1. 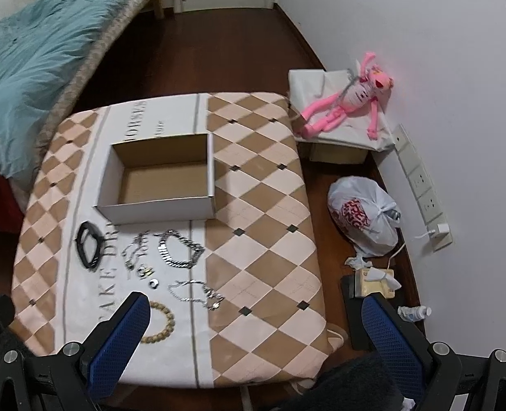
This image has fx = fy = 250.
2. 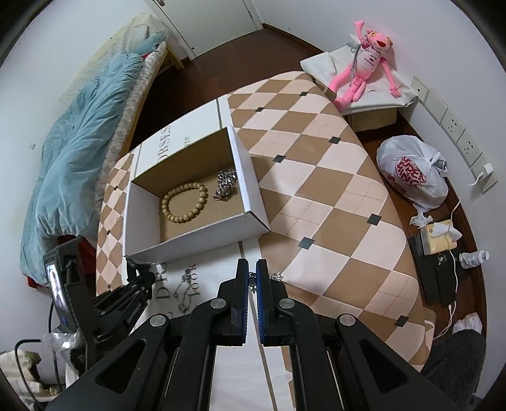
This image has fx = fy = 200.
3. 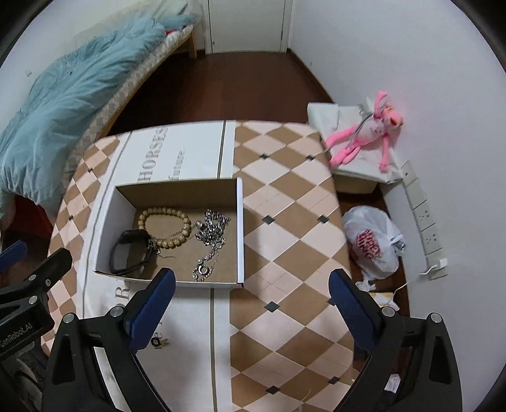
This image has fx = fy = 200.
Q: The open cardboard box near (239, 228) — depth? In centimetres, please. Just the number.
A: 19.7
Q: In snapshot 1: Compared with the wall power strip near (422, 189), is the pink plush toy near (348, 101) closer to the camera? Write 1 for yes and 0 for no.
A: 0
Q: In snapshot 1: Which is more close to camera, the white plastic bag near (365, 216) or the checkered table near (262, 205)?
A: checkered table
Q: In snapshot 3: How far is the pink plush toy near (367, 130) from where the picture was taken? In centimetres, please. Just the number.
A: 62.4
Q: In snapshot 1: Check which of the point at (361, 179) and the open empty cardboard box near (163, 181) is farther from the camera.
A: point at (361, 179)
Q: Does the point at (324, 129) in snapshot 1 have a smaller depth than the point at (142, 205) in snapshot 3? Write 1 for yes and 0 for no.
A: 0
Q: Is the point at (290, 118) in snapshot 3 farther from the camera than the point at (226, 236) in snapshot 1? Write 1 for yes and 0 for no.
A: 1
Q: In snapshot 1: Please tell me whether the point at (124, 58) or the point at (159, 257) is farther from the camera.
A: point at (124, 58)
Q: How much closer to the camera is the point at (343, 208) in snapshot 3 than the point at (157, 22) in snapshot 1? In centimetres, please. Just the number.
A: 94.4
